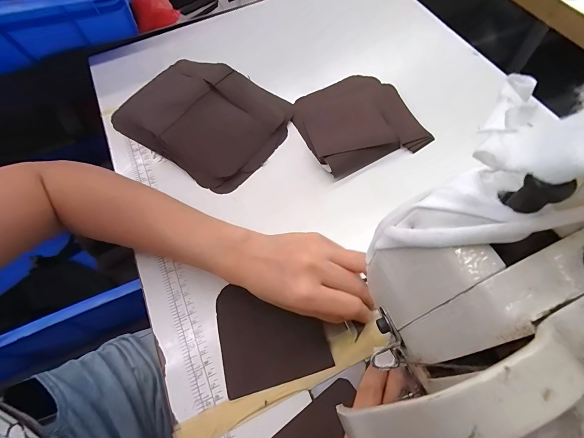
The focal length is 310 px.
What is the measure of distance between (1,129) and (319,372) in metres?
0.712

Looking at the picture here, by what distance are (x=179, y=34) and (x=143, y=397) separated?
0.551 meters

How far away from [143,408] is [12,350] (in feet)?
1.022

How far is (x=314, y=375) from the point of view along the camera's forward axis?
26.6 cm

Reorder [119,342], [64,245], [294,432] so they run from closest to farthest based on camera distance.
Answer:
[294,432], [119,342], [64,245]

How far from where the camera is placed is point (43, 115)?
0.574 meters

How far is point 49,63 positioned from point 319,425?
63.1 cm

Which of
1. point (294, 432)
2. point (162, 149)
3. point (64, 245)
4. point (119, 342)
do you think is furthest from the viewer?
point (64, 245)

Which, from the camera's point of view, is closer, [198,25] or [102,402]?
[102,402]

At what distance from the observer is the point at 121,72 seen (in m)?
0.468

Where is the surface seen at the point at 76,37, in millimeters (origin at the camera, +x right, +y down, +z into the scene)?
(-337, -284, 481)

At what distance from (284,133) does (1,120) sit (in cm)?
55.1

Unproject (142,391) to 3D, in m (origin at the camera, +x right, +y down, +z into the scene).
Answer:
(-0.200, 0.231, 0.411)

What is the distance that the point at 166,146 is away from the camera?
373 mm

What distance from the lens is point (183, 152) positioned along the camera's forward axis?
0.375 m

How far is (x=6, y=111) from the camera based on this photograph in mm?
550

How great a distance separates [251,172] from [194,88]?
13.7cm

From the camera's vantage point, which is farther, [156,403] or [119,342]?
[119,342]

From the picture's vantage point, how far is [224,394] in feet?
0.871

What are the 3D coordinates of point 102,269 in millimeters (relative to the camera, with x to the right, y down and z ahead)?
(-413, 109, 670)

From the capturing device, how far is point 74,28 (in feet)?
1.510

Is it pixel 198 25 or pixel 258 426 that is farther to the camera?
pixel 198 25

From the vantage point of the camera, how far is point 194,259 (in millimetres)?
281
